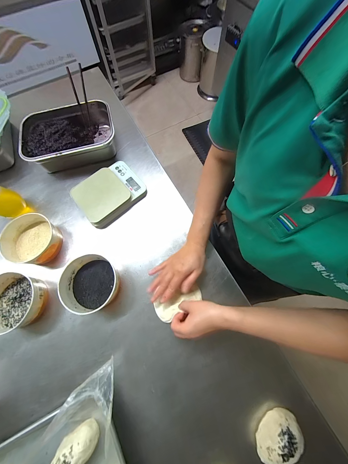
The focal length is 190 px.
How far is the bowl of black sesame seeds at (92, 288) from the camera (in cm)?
46.5
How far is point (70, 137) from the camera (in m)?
0.591
